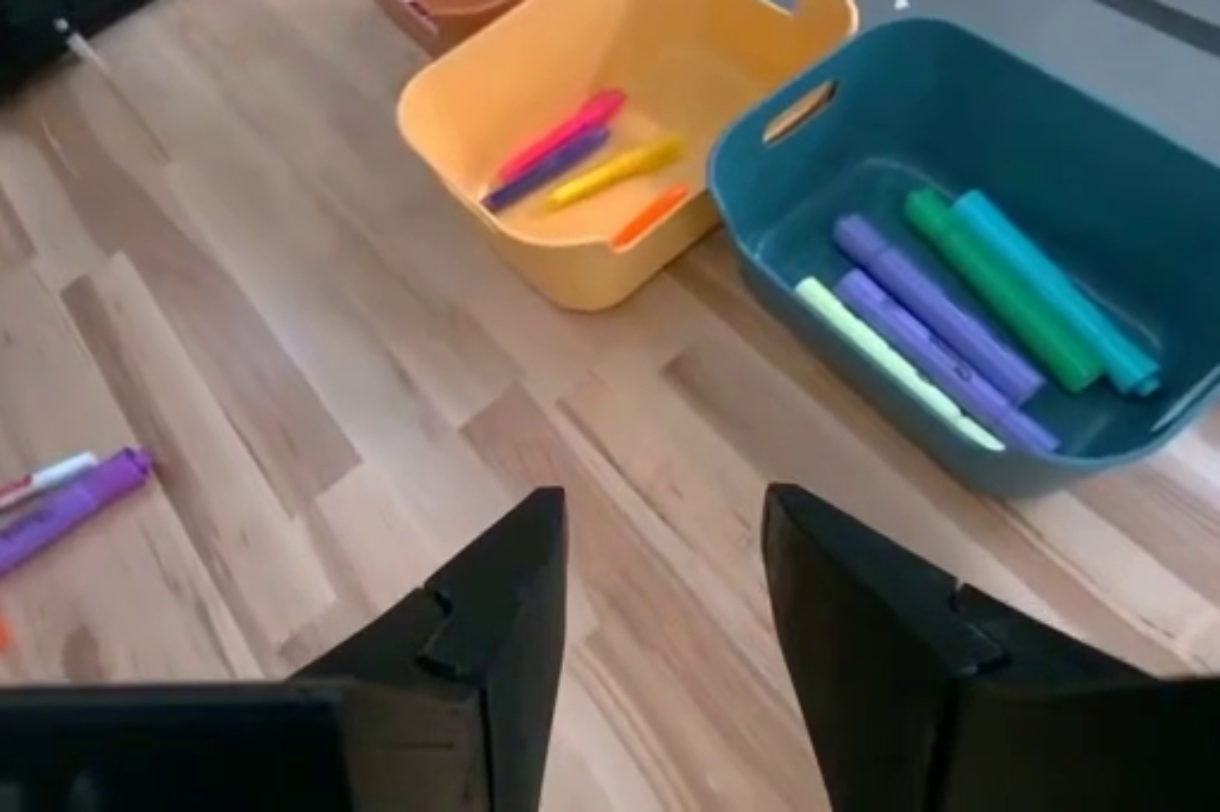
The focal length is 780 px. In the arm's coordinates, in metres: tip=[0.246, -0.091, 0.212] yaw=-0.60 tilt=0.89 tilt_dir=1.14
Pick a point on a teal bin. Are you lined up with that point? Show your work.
Teal bin: pixel (1159, 194)
Going straight down, the gripper lands at: (742, 708)
Offset right in the picture ≈ 0.186 m
Offset up in the picture ≈ 0.185 m
Picture right, in the arm's axes = (cos(yaw), sin(yaw)) = (cos(-0.60), sin(-0.60)) = (0.825, -0.565)
Picture up, in the arm's axes = (-sin(yaw), cos(yaw)) = (0.565, 0.825)
Move = offset right × picture right + offset up × picture up = 0.186 × (0.825, -0.565) + 0.185 × (0.565, 0.825) = (0.258, 0.048) m
Target = tip + move = (0.246, -0.091) + (0.258, 0.048) = (0.504, -0.043) m
Length of the move = √(0.258² + 0.048²) = 0.262 m
Lined up (within 0.02 m)? 0.262 ≥ 0.02, so no
